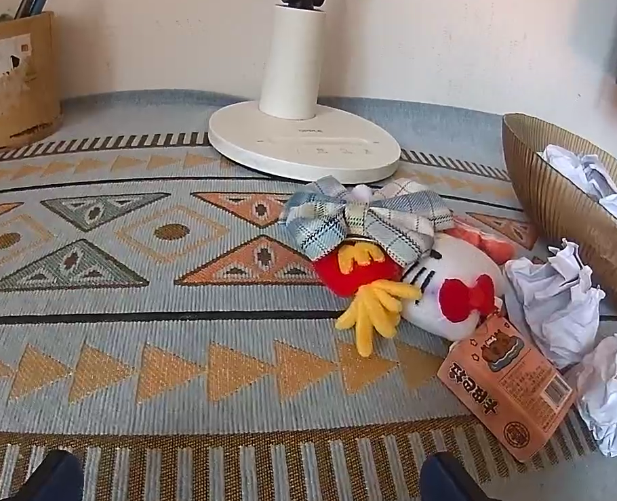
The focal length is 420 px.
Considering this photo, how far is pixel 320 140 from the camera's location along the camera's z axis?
0.318 meters

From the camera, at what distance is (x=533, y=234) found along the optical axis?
1.011ft

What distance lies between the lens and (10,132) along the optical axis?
28.3 centimetres

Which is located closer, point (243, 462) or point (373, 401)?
point (243, 462)

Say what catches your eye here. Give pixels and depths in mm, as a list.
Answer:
- red bow (453, 290): 161 mm
- white desk lamp (300, 135): 321 mm
- plaid bow (365, 216): 174 mm
- small orange box (510, 388): 145 mm

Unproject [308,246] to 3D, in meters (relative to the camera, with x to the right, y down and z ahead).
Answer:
(0.000, -0.002, 0.177)

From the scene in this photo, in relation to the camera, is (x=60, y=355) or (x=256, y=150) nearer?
(x=60, y=355)

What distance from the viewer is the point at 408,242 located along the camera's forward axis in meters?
0.171

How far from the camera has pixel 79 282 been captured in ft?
0.578

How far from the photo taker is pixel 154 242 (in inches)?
8.27

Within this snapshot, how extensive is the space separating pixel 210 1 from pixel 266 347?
0.343 meters

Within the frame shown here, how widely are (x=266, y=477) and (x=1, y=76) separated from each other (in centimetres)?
35.1

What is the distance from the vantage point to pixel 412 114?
0.444 m

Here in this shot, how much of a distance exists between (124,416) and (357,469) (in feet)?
0.278

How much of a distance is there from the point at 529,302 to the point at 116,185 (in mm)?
256

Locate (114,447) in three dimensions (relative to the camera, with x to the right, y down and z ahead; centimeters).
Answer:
(-6.4, 6.4, 11.6)

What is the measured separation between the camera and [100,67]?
1.165 feet

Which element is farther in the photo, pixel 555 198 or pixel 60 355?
pixel 555 198
